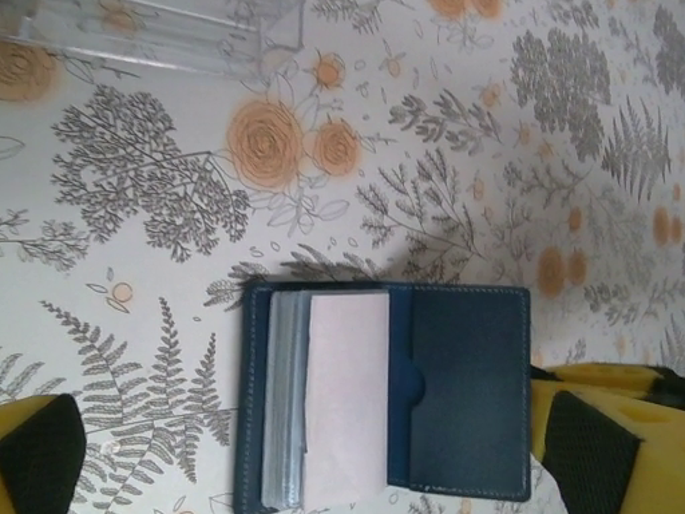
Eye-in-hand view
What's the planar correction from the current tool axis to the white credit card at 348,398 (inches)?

0.7 in right, 4.0 in down

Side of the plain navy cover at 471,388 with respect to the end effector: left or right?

Right

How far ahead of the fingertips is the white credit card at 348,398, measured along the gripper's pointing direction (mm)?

110 mm

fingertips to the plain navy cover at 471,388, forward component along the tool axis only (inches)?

4.9 in

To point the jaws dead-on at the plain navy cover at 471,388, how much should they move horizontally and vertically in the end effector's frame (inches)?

3.1 in right, 4.4 in down

